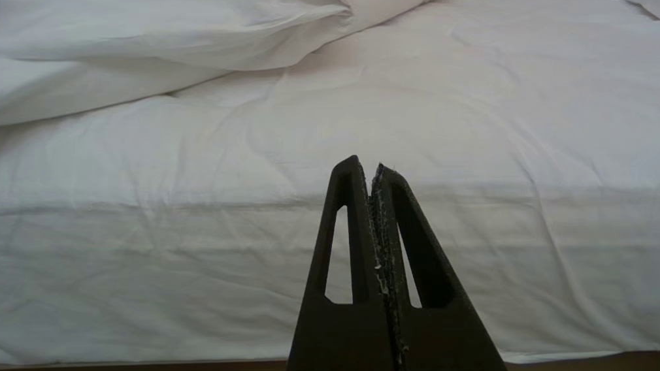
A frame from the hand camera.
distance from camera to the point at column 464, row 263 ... 16 in
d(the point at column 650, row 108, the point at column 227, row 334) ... 21 in
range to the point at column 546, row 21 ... 27 in
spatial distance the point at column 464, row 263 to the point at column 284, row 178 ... 7 in
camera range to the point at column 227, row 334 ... 18 in
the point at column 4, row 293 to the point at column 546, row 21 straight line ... 33 in
